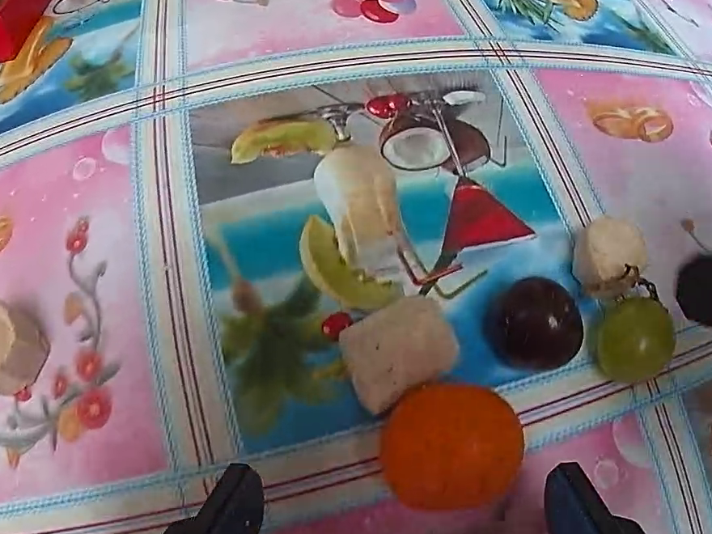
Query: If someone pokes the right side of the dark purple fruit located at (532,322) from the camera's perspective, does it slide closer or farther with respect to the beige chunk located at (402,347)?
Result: closer
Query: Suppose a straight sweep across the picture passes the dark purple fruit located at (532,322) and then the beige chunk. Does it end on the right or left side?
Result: left
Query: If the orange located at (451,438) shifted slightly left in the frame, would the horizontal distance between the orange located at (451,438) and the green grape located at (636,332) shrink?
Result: no
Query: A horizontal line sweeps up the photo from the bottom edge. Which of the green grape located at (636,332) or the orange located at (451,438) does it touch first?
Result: the orange
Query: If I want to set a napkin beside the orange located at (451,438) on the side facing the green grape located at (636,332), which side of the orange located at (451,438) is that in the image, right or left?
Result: right
